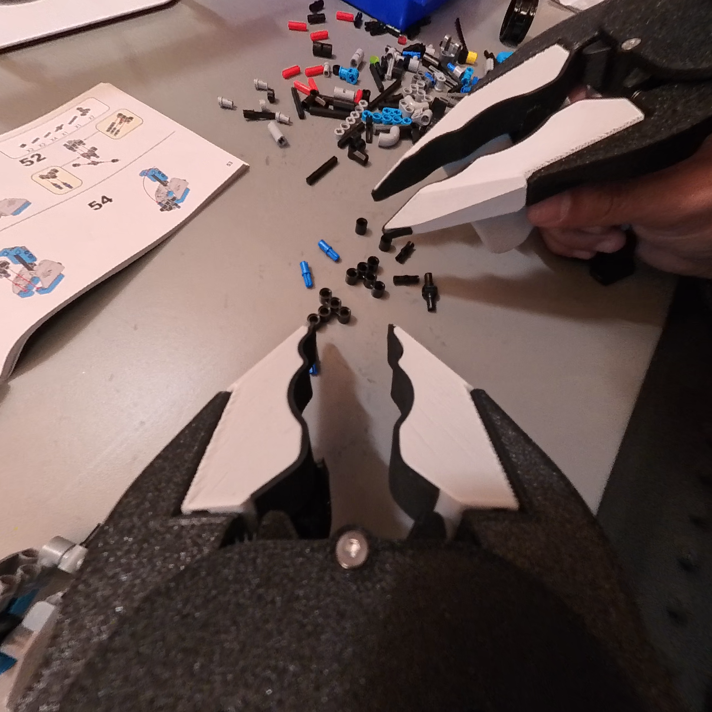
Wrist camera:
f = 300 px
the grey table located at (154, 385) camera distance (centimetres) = 15.2
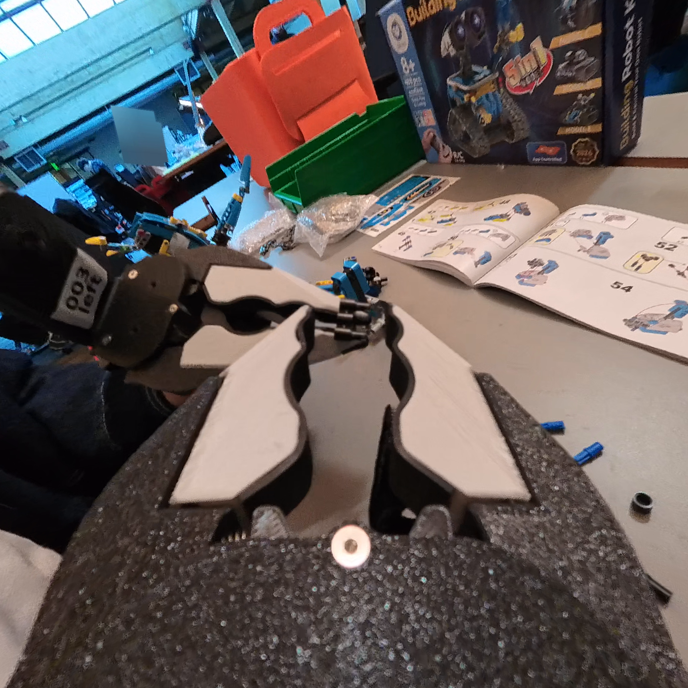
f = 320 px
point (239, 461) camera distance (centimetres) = 7.0
